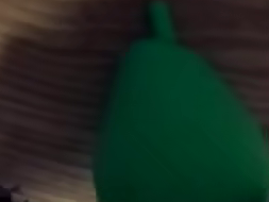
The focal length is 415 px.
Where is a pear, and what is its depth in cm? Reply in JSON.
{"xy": [178, 150], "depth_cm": 12.6}
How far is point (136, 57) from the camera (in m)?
0.141
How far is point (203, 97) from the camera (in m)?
0.131
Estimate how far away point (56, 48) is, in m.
0.158
